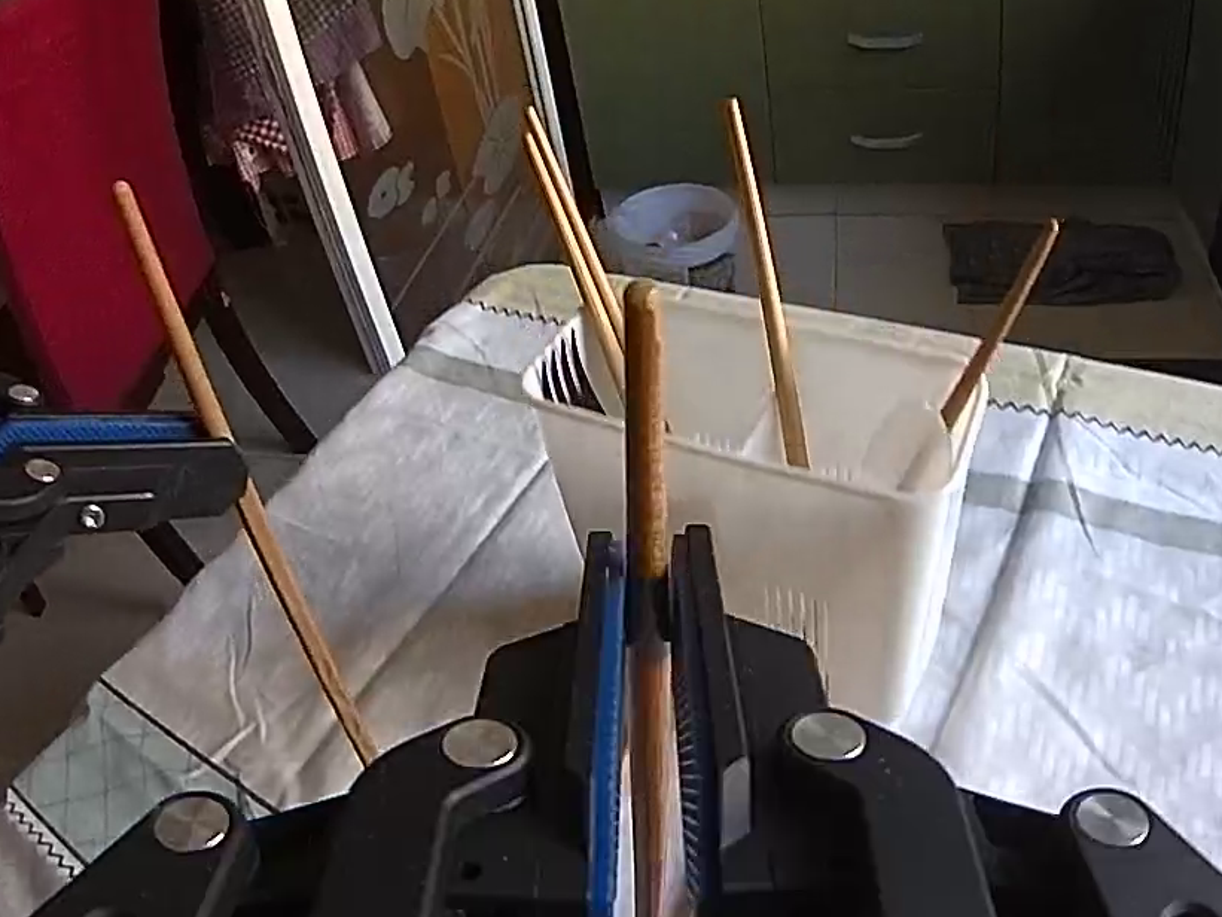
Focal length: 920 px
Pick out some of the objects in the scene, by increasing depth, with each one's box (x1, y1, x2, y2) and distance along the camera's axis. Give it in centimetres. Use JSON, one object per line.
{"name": "black floor mat", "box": [944, 217, 1182, 307], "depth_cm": 166.3}
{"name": "white trash bin", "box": [600, 183, 740, 292], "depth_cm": 176.9}

